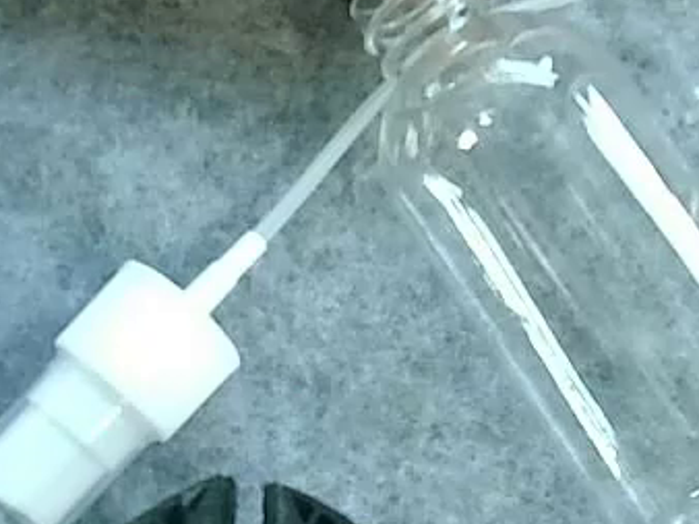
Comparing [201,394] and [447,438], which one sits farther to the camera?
[447,438]

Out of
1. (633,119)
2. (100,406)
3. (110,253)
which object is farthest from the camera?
(633,119)

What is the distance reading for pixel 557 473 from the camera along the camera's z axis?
15.5 centimetres

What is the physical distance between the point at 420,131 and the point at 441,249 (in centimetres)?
2.2

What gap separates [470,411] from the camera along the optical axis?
6.05 inches

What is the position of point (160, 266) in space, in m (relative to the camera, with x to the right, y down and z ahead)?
(-0.030, 0.001, 0.146)

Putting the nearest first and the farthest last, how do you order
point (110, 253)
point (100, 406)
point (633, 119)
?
1. point (100, 406)
2. point (110, 253)
3. point (633, 119)

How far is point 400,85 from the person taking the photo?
158 mm

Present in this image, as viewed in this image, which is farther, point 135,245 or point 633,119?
point 633,119

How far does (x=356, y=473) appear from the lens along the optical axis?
0.145m

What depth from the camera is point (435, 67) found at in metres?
0.158

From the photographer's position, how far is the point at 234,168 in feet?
0.507

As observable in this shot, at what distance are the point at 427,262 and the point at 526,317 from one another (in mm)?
20

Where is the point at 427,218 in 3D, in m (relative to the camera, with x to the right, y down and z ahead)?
(0.013, -0.007, 0.162)

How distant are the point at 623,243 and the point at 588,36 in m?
0.041

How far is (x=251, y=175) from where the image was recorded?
155 mm

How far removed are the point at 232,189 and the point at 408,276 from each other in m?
0.033

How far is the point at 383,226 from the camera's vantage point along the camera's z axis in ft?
0.521

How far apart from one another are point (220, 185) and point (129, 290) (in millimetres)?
31

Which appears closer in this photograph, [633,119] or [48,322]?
[48,322]

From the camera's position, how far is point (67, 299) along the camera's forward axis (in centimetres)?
14.1

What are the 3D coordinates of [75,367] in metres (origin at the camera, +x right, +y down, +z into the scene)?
(-0.037, 0.014, 0.125)

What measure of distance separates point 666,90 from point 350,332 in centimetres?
8.1
